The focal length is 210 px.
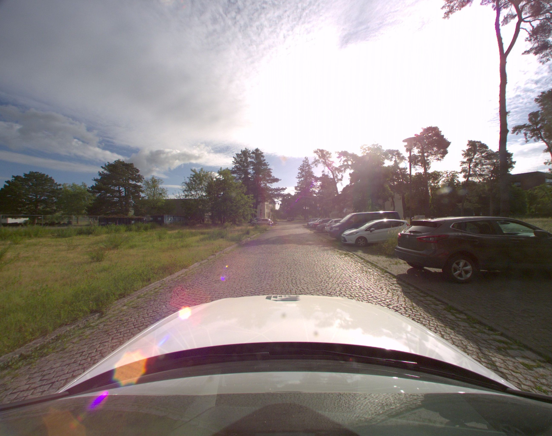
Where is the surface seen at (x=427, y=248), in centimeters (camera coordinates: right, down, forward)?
(370, 78, 517)

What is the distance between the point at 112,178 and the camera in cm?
5772

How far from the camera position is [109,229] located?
18484mm

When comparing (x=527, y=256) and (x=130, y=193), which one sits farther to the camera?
(x=130, y=193)

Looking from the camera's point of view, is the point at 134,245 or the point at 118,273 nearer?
the point at 118,273

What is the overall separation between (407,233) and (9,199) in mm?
95213

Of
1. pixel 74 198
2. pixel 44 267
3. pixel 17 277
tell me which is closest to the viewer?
pixel 17 277

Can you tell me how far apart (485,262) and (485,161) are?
6829cm

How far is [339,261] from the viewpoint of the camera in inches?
291

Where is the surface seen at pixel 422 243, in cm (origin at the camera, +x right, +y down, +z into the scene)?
(370, 70, 537)

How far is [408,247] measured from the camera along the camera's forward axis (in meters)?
5.78

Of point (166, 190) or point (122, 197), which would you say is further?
point (166, 190)

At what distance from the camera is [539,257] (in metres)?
4.90

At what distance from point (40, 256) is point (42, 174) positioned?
295 ft

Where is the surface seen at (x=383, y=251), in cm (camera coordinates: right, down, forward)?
(466, 154, 932)

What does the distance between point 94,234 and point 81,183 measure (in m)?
64.7

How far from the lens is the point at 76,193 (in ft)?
203

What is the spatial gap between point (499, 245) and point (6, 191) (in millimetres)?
95819

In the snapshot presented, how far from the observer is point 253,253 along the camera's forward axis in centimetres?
913

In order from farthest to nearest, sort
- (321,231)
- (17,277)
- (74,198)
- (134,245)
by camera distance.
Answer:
(74,198) > (321,231) > (134,245) > (17,277)

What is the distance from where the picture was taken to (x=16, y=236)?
14.0 metres

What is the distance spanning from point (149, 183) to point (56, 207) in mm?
31655

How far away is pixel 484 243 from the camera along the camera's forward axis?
4985mm
